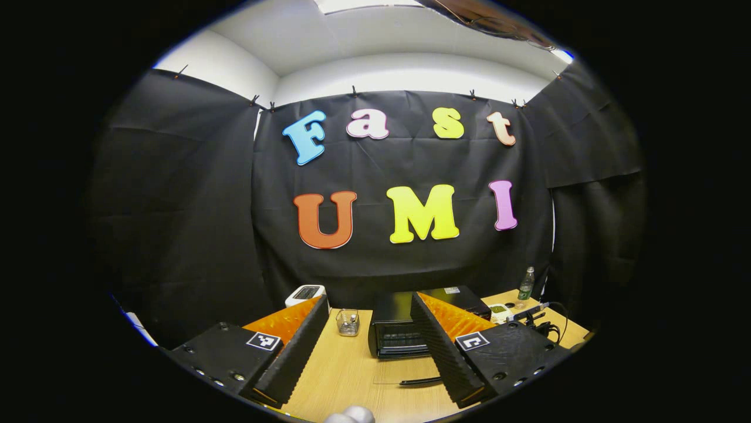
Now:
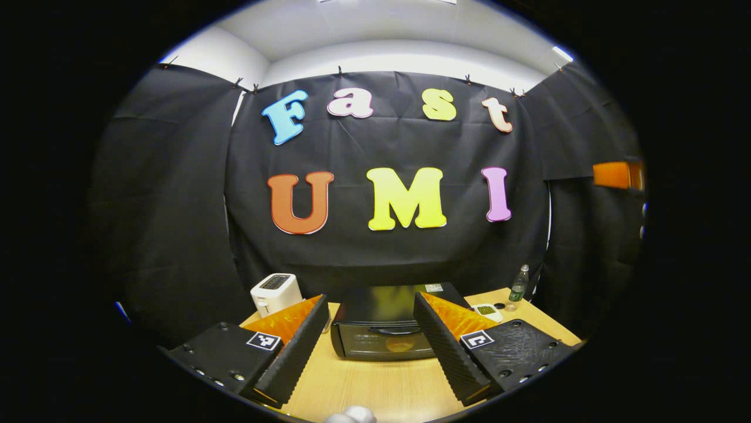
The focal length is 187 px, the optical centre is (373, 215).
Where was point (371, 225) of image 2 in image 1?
[392, 239]
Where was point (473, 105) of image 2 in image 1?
[479, 121]
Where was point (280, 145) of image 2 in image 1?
[303, 165]
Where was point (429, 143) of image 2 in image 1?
[441, 161]
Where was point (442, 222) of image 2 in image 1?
[455, 233]
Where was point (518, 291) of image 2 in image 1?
[526, 290]
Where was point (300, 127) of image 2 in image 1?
[322, 148]
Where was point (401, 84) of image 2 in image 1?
[412, 104]
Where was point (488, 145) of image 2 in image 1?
[494, 159]
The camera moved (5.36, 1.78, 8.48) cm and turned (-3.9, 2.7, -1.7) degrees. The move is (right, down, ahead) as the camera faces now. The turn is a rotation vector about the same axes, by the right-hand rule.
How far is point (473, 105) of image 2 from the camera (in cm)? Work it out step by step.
In image 1: (479, 121)
Lens distortion: too large to triangulate
Estimated depth ~ 75.3 cm
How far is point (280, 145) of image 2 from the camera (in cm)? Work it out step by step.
In image 1: (303, 165)
Lens distortion: too large to triangulate
Estimated depth ~ 75.6 cm
